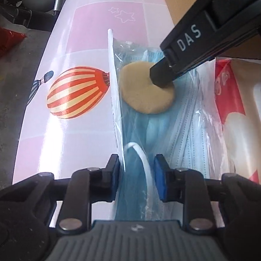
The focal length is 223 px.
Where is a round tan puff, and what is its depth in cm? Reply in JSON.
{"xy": [137, 92], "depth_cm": 17.2}
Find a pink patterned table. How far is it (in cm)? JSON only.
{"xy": [90, 29], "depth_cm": 26.6}
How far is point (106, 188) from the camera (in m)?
0.099
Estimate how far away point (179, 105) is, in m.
0.191
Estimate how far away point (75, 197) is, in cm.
7.5
